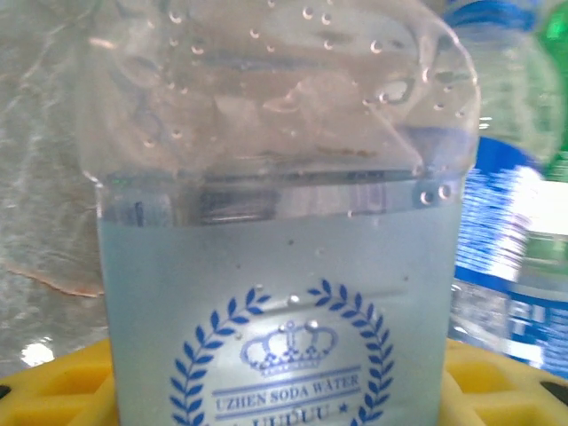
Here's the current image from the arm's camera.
**Question:** What's the depth of the spot at pixel (244, 240) in this frame?
[a] 8.1 inches
[b] 1.1 inches
[c] 4.2 inches
[d] 2.2 inches
**Answer:** d

**Question:** Tell me the distance from the camera to the spot at pixel (365, 296).
[a] 3.4 inches
[b] 2.2 inches
[c] 5.1 inches
[d] 1.5 inches
**Answer:** b

**Question:** Which has more distance from the camera: the spot at pixel (319, 201) or the spot at pixel (55, 314)?
[a] the spot at pixel (55, 314)
[b] the spot at pixel (319, 201)
**Answer:** a

**Question:** distance from camera to the spot at pixel (437, 375)?
[a] 2.4 inches
[b] 1.5 inches
[c] 0.6 inches
[d] 0.9 inches
**Answer:** a

**Question:** From this vantage point, how far off is the spot at pixel (458, 370)?
[a] 5.3 inches
[b] 1.4 inches
[c] 10.2 inches
[d] 2.7 inches
**Answer:** d

**Question:** In this picture, how far from the camera is the spot at pixel (492, 386)?
[a] 2.7 inches
[b] 1.5 inches
[c] 0.8 inches
**Answer:** a

**Question:** how far between the spot at pixel (244, 240) and the spot at pixel (492, 386)
[a] 2.3 inches
[b] 3.6 inches
**Answer:** a

